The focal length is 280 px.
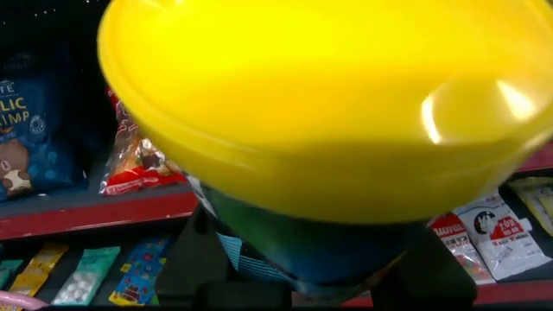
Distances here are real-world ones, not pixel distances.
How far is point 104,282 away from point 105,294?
0.04 metres

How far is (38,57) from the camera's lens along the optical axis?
2.062 ft

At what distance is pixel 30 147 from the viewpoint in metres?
0.56

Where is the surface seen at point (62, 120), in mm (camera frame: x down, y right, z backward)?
(-93, -480, -613)

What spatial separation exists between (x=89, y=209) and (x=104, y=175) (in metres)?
0.07

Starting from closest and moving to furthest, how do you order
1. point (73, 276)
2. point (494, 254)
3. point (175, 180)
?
point (175, 180), point (494, 254), point (73, 276)

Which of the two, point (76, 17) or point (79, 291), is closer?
point (76, 17)

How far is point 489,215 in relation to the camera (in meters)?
0.72

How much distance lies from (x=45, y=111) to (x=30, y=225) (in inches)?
9.15

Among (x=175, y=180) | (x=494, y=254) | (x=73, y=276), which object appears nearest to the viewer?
(x=175, y=180)

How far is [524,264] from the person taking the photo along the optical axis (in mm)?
652

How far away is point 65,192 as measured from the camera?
1.902 ft

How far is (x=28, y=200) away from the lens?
576 mm

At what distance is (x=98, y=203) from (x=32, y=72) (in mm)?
355

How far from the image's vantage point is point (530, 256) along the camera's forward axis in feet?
2.17

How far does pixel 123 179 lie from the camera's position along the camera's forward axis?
0.51m

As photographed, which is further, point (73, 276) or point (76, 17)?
point (73, 276)

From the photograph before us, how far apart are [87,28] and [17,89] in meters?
0.19

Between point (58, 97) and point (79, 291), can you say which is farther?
point (79, 291)

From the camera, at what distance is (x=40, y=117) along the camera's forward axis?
22.45 inches

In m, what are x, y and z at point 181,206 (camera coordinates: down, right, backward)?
(0.075, -0.164, -0.473)

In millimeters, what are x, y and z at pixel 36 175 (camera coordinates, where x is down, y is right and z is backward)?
(28, -493, -562)

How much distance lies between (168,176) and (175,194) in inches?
1.48
